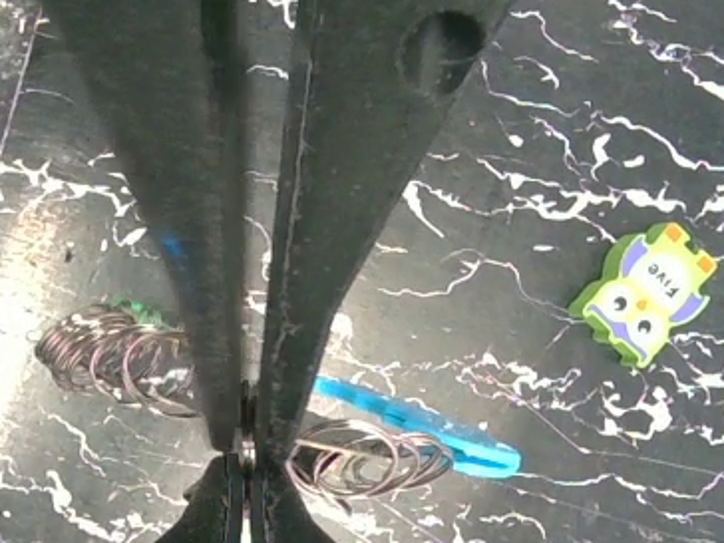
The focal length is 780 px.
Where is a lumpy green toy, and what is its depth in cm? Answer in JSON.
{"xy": [643, 295], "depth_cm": 41.4}
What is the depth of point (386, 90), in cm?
8.0
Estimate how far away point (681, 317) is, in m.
0.417
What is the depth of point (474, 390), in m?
0.430
